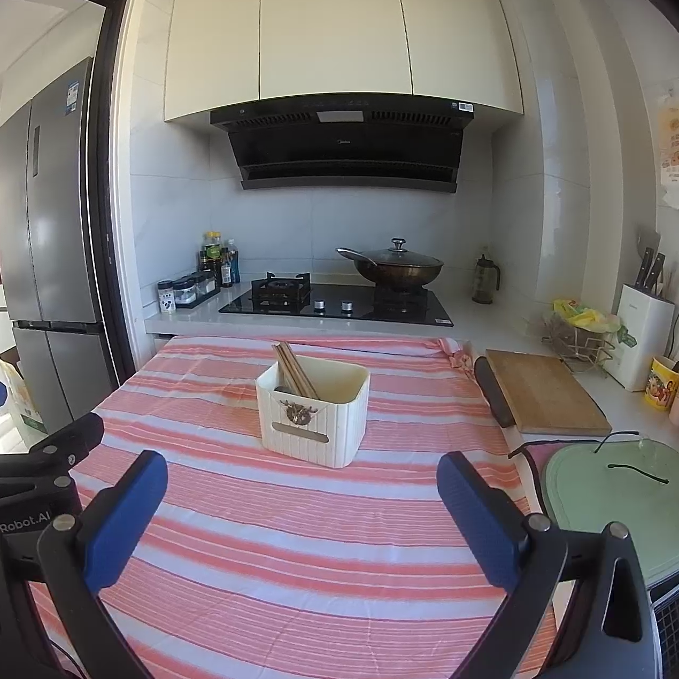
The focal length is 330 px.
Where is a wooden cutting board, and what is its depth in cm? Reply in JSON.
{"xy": [545, 392], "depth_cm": 51.6}
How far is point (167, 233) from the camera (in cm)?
109.5
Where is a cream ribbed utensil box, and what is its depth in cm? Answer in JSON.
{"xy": [315, 418], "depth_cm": 46.8}
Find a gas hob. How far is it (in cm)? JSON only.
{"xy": [339, 303], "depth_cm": 109.7}
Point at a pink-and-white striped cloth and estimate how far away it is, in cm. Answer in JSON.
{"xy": [285, 541], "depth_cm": 37.1}
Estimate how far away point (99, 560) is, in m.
0.061
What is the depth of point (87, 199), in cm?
81.6
